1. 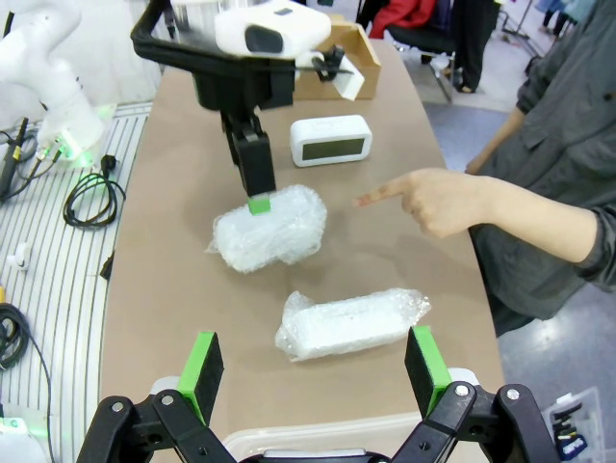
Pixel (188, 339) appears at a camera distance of 45.9 cm.
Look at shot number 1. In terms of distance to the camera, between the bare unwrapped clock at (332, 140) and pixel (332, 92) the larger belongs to pixel (332, 92).
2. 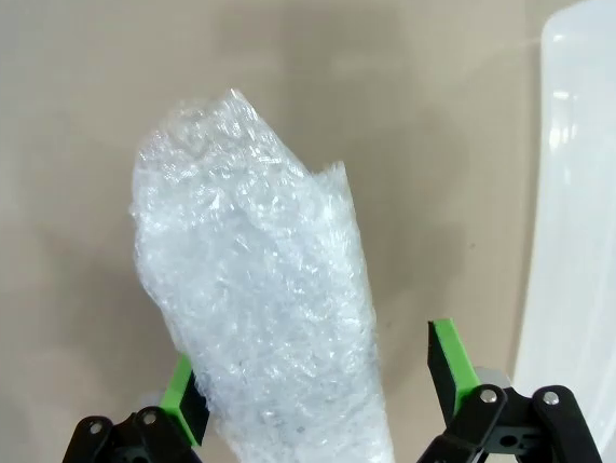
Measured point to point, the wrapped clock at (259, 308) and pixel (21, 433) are 22.9 cm apart.
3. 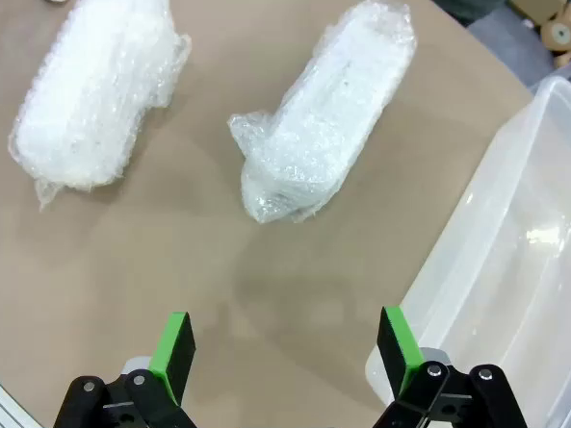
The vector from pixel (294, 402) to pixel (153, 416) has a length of 20.2 cm.
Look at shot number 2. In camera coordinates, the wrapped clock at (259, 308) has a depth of 10.0 cm.
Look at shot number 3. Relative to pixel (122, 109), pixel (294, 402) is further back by 4.0 cm.
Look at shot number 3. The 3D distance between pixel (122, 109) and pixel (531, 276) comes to 40.1 cm.
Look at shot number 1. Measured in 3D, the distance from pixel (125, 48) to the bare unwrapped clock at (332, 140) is 164.9 cm.
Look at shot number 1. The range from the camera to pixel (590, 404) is 119.1 cm.
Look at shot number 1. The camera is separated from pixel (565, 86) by 42.9 cm.
